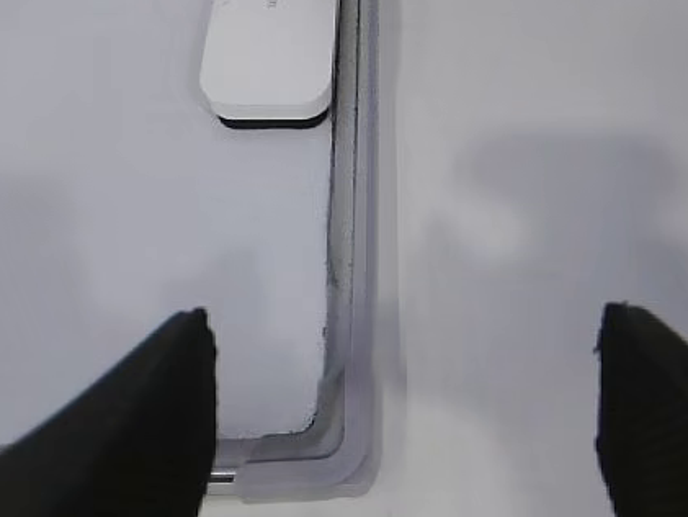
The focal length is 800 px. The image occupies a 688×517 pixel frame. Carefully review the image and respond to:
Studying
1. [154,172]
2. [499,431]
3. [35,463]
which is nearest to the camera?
[35,463]

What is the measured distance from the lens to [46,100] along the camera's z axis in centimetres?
39.7

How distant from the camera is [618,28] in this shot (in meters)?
0.409

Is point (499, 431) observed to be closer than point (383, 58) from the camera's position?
Yes

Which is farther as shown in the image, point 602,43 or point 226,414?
point 602,43

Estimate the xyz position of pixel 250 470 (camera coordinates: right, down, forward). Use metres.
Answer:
(-0.031, 0.071, 0.285)

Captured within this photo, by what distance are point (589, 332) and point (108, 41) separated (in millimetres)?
278

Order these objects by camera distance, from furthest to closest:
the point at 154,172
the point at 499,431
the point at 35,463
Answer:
the point at 154,172 > the point at 499,431 > the point at 35,463

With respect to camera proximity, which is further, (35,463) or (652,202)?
(652,202)

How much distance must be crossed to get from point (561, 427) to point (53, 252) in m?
0.217

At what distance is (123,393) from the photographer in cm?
9.6

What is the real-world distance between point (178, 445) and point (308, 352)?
0.206m

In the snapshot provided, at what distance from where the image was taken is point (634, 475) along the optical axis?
0.342ft

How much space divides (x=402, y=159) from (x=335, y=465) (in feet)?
0.482

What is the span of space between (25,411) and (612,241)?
241 mm

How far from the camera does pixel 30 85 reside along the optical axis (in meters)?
0.403

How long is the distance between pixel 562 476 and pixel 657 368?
21.1cm

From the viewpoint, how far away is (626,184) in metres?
0.356

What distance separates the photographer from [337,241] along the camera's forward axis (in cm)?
34.0

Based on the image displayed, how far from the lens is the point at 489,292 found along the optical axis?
13.01 inches

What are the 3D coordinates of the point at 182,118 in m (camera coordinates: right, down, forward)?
(-0.077, -0.067, 0.385)

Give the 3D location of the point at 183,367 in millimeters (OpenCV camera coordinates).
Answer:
(-20, 14, 106)

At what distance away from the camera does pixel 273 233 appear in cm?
34.5
